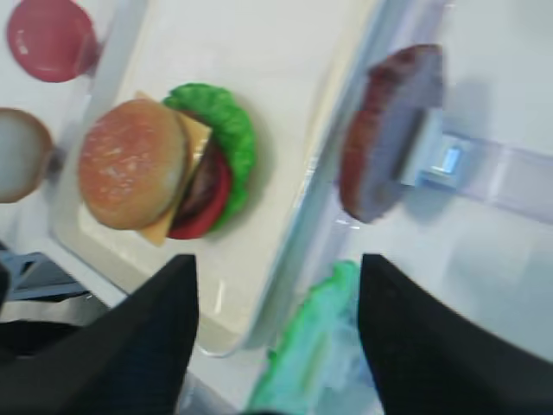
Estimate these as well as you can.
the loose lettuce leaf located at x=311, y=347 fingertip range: 107 mm
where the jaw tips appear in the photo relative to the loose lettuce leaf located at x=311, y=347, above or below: above
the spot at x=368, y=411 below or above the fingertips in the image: below
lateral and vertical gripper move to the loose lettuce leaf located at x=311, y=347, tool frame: 17 mm right; 83 mm down
